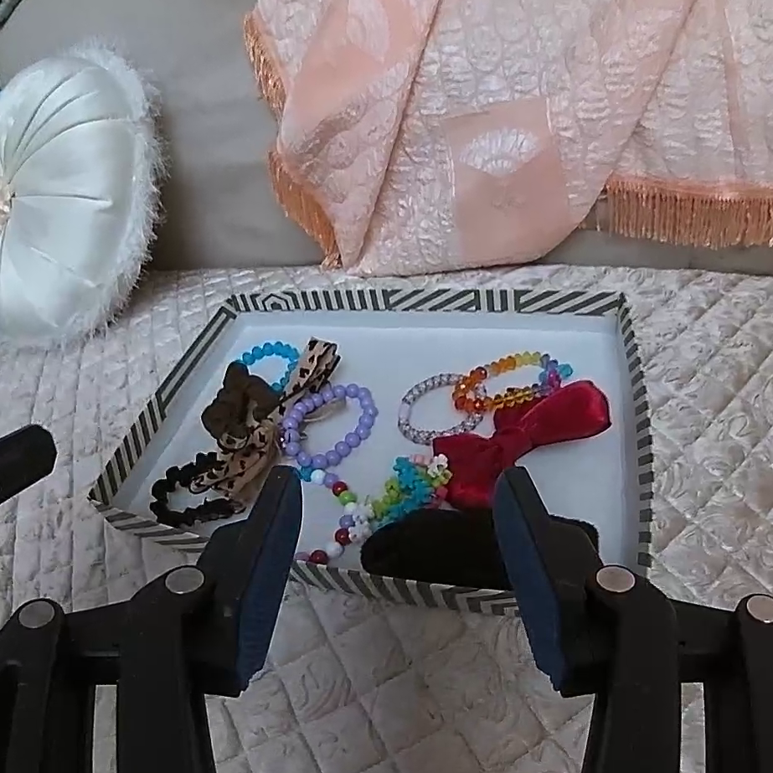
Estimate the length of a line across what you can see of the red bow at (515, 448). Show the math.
Real size: about 9.8 cm
Opposite edges: (450, 478), (608, 406)
Size in the image = sqrt((608 - 450)^2 + (478 - 406)^2) = 174 px
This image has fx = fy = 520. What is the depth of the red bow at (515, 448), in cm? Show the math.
Depth = focal length * real size / size in the image = 520 * 9.8 / 174 = 29.3 cm
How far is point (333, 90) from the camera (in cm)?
41.3
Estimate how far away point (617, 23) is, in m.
0.316
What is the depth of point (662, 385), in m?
0.320
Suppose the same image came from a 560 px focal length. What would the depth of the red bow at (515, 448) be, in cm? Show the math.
Depth = focal length * real size / size in the image = 560 * 9.8 / 174 = 31.5 cm
